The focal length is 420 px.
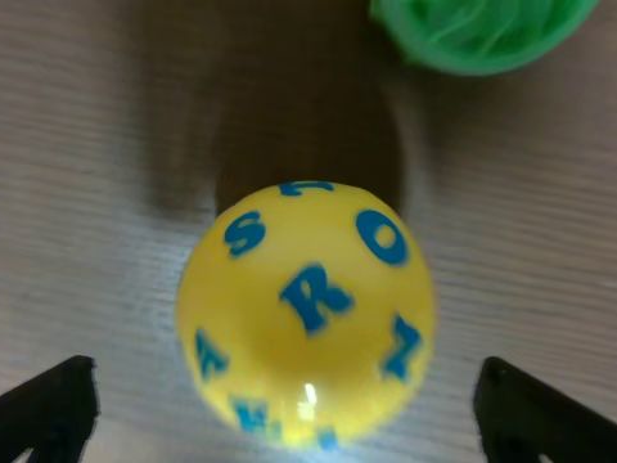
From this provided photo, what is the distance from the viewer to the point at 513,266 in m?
0.145

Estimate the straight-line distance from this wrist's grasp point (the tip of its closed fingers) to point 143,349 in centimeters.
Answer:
7.9

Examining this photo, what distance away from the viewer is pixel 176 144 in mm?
127

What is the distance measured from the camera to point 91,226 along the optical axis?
0.442 feet

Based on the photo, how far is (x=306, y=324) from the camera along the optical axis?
0.079 meters

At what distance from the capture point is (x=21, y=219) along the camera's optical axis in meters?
0.133

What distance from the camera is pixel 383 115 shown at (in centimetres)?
12.6

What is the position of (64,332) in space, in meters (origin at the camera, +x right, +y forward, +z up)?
(-0.091, 0.148, -0.038)

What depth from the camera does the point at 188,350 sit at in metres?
0.091

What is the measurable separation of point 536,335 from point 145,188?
14.5cm

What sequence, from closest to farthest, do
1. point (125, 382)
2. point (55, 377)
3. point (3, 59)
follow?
1. point (55, 377)
2. point (3, 59)
3. point (125, 382)

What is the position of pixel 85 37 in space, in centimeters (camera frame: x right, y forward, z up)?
(-6.4, 11.5, 5.6)

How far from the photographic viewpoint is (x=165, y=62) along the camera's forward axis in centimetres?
11.8

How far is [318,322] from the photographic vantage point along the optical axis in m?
0.079

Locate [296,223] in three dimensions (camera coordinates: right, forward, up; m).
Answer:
(-0.003, 0.085, 0.002)

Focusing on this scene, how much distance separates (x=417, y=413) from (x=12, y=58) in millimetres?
185

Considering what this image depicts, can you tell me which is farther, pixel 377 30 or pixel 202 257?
pixel 377 30

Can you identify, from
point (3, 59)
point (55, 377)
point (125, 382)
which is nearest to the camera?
point (55, 377)

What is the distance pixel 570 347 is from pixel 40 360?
19.8 centimetres

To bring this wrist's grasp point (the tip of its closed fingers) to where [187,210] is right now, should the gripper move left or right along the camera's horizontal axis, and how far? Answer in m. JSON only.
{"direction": "left", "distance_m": 0.032}

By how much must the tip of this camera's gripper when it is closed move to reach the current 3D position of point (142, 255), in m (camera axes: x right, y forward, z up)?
(-0.049, 0.044, 0.026)

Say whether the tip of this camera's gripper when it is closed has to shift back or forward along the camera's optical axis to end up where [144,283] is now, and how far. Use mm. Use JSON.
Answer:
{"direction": "forward", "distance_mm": 48}

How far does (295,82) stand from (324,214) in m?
0.053

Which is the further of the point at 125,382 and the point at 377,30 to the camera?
the point at 125,382

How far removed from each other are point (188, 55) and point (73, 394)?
0.304ft

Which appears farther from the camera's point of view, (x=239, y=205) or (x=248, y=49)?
(x=248, y=49)

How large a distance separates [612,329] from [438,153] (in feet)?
0.306
